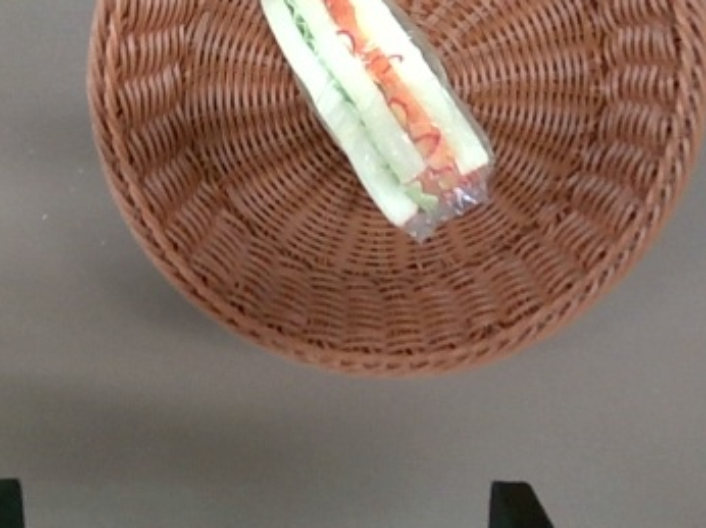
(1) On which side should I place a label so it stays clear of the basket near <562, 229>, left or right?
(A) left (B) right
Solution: A
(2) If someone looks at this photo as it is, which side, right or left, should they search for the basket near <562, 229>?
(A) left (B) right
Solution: B
